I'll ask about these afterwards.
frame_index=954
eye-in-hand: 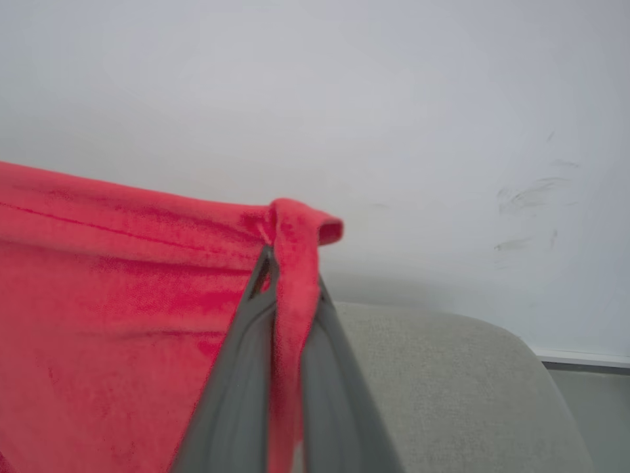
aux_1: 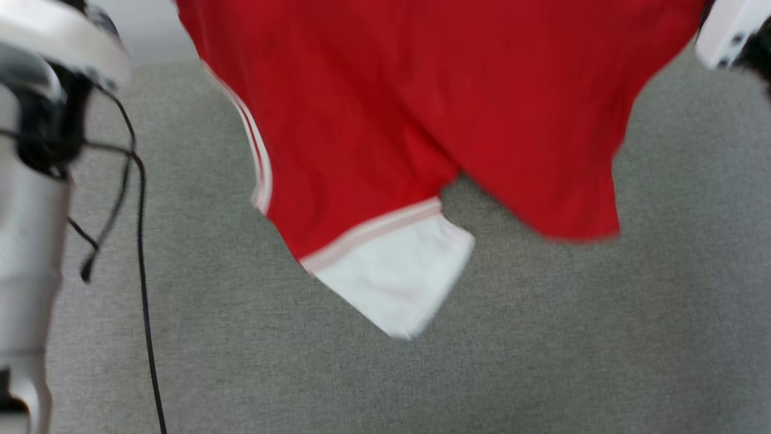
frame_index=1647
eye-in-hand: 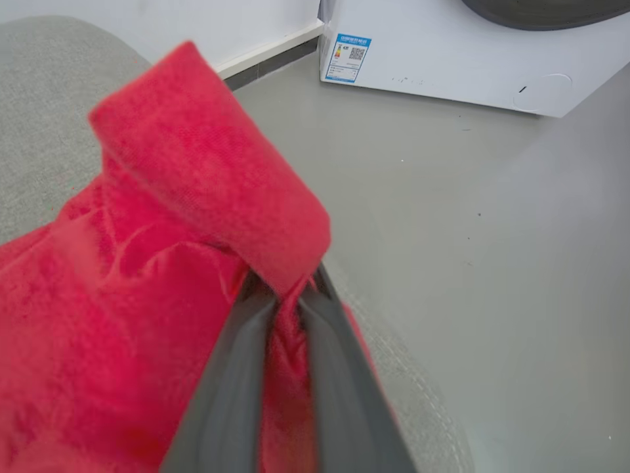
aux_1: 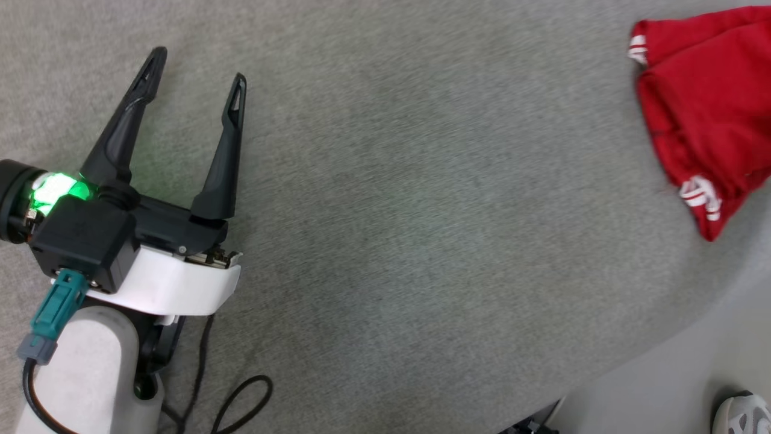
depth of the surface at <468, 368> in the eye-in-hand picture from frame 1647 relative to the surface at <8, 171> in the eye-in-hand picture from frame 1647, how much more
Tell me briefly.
32.7 centimeters.
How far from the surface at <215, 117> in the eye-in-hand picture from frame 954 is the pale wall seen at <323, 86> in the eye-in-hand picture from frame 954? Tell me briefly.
Straight line: 13.6 centimeters.
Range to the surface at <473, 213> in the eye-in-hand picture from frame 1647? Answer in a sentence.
The surface at <473, 213> in the eye-in-hand picture from frame 1647 sits about 61.4 centimeters away.
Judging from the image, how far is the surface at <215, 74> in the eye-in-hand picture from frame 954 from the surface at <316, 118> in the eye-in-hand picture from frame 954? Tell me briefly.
12.7 centimeters or so.
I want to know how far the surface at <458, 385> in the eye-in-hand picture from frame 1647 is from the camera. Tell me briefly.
Depth: 48.0 centimeters.
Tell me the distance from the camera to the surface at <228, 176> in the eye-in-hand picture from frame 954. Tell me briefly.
About 43.7 centimeters.
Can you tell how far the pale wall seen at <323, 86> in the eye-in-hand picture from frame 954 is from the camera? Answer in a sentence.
It's about 36.1 centimeters away.
